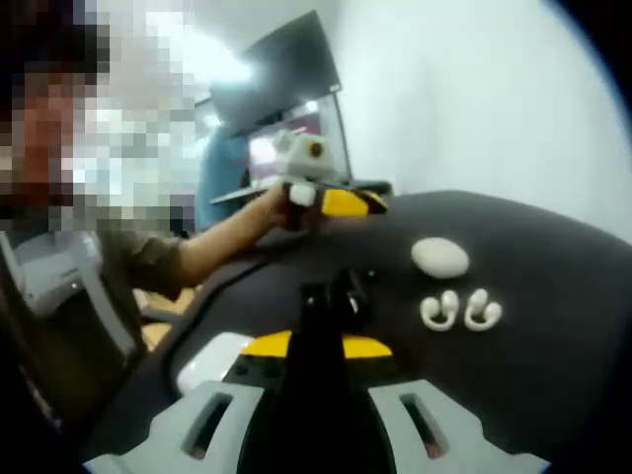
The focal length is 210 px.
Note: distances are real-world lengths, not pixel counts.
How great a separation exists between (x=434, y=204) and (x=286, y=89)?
61.3cm

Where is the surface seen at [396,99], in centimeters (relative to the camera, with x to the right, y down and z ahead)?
(40.3, -70.7, 83.7)

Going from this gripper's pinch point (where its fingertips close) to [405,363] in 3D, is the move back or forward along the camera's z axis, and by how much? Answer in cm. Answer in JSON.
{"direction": "back", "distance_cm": 3.2}

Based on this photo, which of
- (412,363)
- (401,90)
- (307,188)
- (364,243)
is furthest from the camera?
(401,90)

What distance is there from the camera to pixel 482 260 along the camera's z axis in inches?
6.86

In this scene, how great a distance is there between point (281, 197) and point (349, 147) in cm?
195.6

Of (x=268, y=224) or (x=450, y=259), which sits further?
(x=268, y=224)

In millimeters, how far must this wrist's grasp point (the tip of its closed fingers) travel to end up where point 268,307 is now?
79

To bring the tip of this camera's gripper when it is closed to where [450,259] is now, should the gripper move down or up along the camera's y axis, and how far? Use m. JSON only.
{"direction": "up", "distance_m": 0.037}

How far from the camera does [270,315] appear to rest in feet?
0.557

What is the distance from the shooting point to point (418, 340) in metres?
0.110

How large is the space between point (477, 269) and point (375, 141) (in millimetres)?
1352

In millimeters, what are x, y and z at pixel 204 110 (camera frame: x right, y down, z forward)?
(-1428, -1628, 2009)

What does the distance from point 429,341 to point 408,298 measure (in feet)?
0.167

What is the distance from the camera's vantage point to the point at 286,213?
31.2cm

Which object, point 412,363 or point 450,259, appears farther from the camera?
point 450,259

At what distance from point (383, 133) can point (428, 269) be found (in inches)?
48.10

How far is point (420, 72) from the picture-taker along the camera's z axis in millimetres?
567

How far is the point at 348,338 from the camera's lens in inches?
3.98

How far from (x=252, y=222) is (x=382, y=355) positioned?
0.973 ft

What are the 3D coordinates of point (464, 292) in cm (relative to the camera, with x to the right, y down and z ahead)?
(12.2, 4.6, 13.8)

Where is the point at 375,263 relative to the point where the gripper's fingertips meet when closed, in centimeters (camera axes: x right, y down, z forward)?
(5.5, -2.7, 10.3)

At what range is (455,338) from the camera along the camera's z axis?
0.100 meters

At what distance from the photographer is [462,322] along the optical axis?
0.360 ft

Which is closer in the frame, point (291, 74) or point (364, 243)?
point (364, 243)

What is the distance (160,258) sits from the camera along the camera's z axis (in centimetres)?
29.5

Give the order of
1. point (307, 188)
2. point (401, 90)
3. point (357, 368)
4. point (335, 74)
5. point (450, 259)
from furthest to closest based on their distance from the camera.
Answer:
point (401, 90) → point (335, 74) → point (307, 188) → point (450, 259) → point (357, 368)
